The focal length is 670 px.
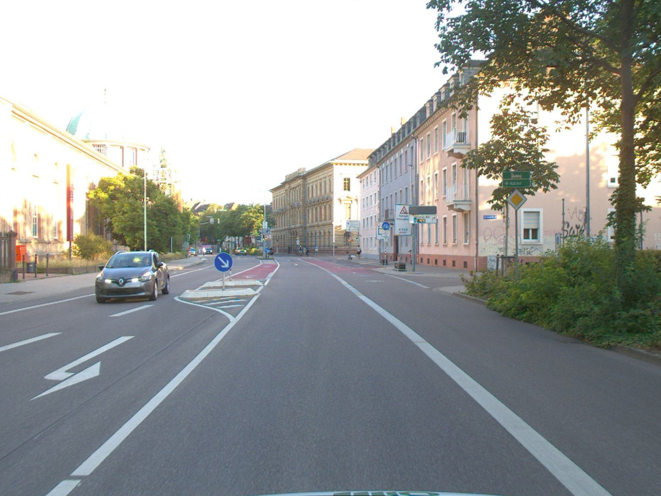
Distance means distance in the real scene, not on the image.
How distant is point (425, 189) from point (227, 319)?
43.8 metres

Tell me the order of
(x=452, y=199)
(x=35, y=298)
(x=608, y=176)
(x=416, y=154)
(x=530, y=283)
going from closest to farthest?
(x=530, y=283) < (x=35, y=298) < (x=608, y=176) < (x=452, y=199) < (x=416, y=154)

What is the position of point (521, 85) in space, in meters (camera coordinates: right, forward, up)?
(4.28, 14.86, 3.48)

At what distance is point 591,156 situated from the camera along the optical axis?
40466 millimetres

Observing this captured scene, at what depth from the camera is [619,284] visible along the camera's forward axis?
41.1 feet

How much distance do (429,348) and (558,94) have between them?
675cm

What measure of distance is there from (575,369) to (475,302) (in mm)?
10518

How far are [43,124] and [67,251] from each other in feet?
29.1

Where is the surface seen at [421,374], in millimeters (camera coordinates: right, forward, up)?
(1129, 8238, -1488)

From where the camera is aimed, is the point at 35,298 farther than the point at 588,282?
Yes

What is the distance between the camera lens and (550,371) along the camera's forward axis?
341 inches

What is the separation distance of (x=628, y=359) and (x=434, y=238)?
1724 inches

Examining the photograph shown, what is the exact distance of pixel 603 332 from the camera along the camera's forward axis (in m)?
11.1

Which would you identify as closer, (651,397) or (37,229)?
(651,397)

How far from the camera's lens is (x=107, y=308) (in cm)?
1820

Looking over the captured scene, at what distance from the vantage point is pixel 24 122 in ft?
147

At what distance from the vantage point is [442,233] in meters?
50.5

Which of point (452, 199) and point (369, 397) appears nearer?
point (369, 397)

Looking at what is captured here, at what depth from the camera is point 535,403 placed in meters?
6.78

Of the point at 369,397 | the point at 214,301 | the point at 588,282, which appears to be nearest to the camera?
the point at 369,397

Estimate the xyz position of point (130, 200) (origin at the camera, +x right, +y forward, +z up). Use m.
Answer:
(-18.63, 62.88, 4.22)

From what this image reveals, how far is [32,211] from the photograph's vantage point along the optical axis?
46.5 m

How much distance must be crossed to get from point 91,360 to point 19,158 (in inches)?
1539
